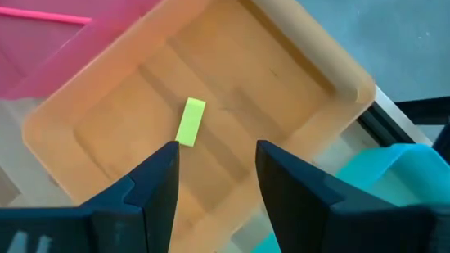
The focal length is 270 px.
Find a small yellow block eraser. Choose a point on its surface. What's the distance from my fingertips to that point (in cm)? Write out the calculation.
Where the fingertips would meet: at (221, 151), depth ≈ 10.9 cm
Small yellow block eraser: at (191, 122), depth ≈ 27.7 cm
Ahead = object depth - fingertip depth = 27.7 - 10.9 = 16.8 cm
Right of the fingertips ≈ -1.6 cm
Down from the fingertips ≈ -0.2 cm
Straight-line distance = sqrt(ahead^2 + right^2 + down^2) = sqrt(16.8^2 + (-1.6)^2 + (-0.2)^2) = 16.9 cm
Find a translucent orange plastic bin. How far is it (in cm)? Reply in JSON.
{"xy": [312, 65], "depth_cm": 28.3}
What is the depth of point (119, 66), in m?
0.277
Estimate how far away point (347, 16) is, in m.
1.173
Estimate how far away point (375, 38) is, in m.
1.166
